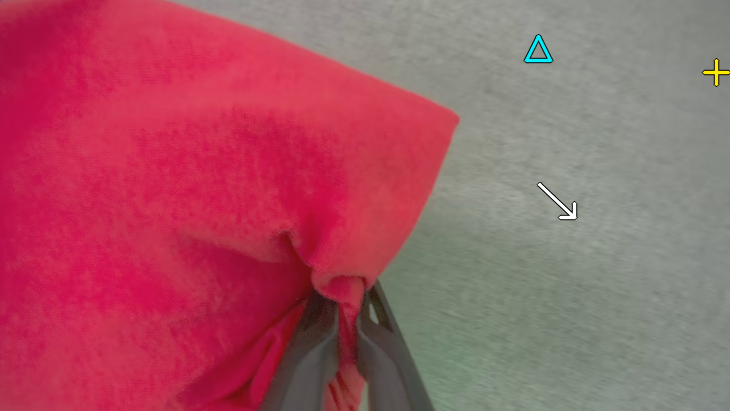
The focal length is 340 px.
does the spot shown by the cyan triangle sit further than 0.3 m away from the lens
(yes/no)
no
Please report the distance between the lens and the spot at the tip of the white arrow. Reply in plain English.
The camera is 0.135 m from the spot at the tip of the white arrow.
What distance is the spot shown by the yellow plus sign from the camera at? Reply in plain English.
It's 0.151 m away.
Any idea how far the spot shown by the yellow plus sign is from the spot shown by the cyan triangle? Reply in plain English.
approx 0.083 m
